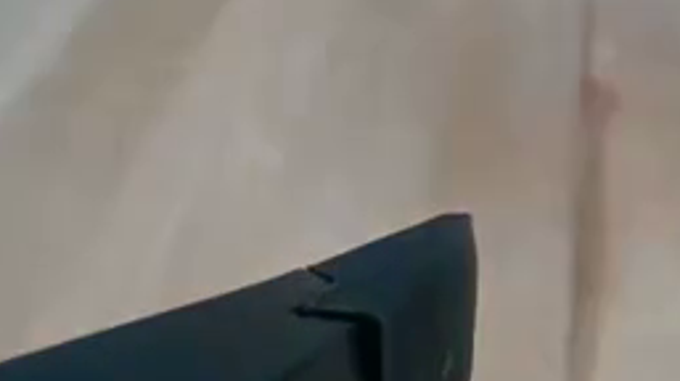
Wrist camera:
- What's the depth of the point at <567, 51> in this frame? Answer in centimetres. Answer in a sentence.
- The depth at the point at <567, 51> is 31.7 cm.
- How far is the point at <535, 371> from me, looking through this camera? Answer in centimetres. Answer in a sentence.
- The depth at the point at <535, 371> is 22.6 cm.
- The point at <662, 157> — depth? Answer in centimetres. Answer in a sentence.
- The point at <662, 157> has a depth from the camera of 27.7 cm.
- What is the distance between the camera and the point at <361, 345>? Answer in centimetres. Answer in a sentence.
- From the viewpoint of this photo, the point at <361, 345> is 6.3 cm away.
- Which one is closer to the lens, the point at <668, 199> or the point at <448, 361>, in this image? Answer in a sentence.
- Measured from the camera, the closer of the point at <668, 199> and the point at <448, 361> is the point at <448, 361>.
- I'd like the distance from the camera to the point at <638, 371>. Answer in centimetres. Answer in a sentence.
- Along the camera's viewing axis, the point at <638, 371> is 22.4 cm out.
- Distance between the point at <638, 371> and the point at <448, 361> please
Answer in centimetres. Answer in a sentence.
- Going straight from the point at <638, 371> to the point at <448, 361> covers 15.7 cm.
